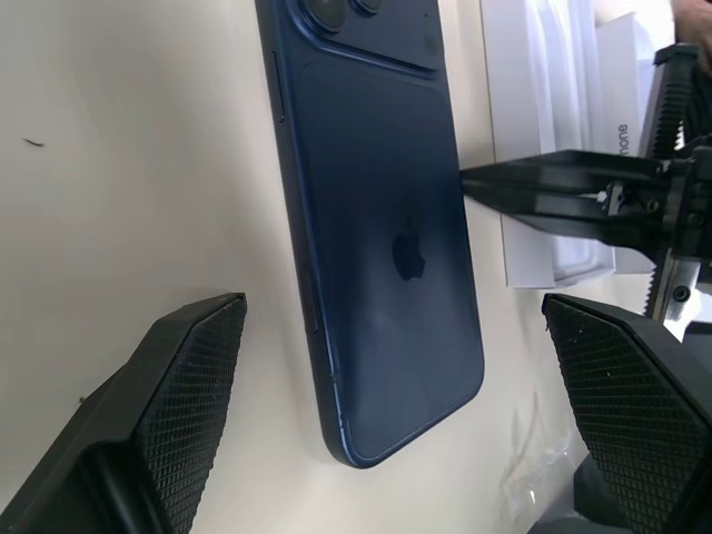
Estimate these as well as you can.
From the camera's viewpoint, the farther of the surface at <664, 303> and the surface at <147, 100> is the surface at <664, 303>.
